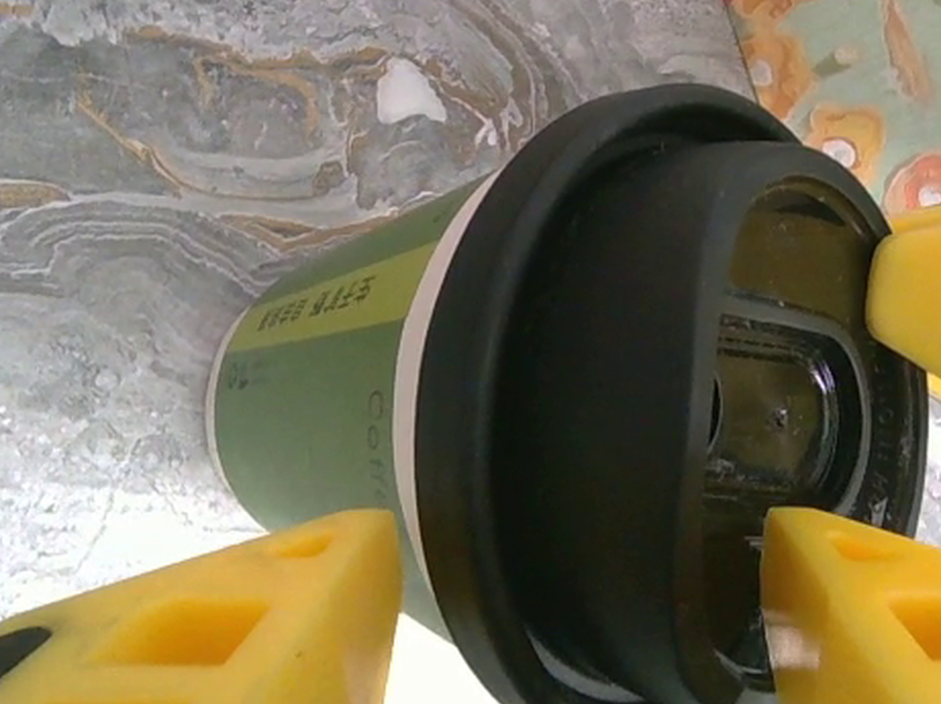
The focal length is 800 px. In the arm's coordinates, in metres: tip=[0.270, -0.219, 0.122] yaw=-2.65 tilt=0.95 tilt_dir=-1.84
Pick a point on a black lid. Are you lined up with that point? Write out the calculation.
Black lid: pixel (599, 415)
Spot straight below the gripper: (578, 553)
Error right in the picture ≈ -0.006 m (as if seen from straight overhead; perspective puts the point's pixel right of the landing spot)
Error up in the picture ≈ 0.017 m
Picture right, in the arm's axes = (cos(yaw), sin(yaw)) = (cos(-2.65), sin(-2.65)) = (-0.882, -0.472)
Picture up, in the arm's axes = (-sin(yaw), cos(yaw)) = (0.472, -0.882)
Move = error right × picture right + error up × picture up = -0.006 × (-0.882, -0.472) + 0.017 × (0.472, -0.882) = (0.013, -0.012) m
Target = tip + move = (0.270, -0.219) + (0.013, -0.012) = (0.283, -0.231) m
Distance to move = √(0.013² + (-0.012)²) = 0.018 m
Lined up (within 0.02 m)? 0.018 < 0.02, so yes
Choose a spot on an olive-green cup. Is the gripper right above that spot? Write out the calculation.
Olive-green cup: pixel (323, 415)
Spot straight below the gripper: (578, 553)
Error right in the picture ≈ -0.012 m
Error up in the picture ≈ 0.016 m
Picture right, in the arm's axes = (cos(yaw), sin(yaw)) = (cos(-2.65), sin(-2.65)) = (-0.882, -0.472)
Picture up, in the arm's axes = (-sin(yaw), cos(yaw)) = (0.472, -0.882)
Move = error right × picture right + error up × picture up = -0.012 × (-0.882, -0.472) + 0.016 × (0.472, -0.882) = (0.018, -0.008) m
Target = tip + move = (0.270, -0.219) + (0.018, -0.008) = (0.288, -0.227) m
Distance to move = √(0.018² + (-0.008)²) = 0.01970 m
Lined up (within 0.02 m)? 0.01970 < 0.02, so yes
